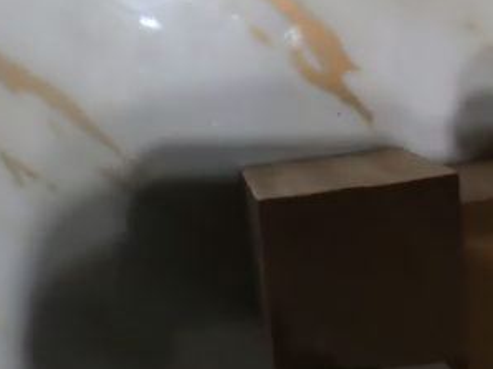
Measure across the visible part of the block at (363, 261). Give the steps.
True span ≈ 5.9 cm
Endpoints: (258, 275), (458, 249)
Span in the image = √((458 − 258)² + (275 − 249)²) = 202 px
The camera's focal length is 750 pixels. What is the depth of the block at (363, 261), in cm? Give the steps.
Distance from the camera = focal length × true span / span in the image = 750 × 5.9 / 202 = 21.9 cm
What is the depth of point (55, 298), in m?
0.274
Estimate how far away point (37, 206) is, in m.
0.266
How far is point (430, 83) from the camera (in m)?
0.267
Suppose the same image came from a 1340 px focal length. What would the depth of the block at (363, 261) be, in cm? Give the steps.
Distance from the camera = focal length × true span / span in the image = 1340 × 5.9 / 202 = 39.1 cm
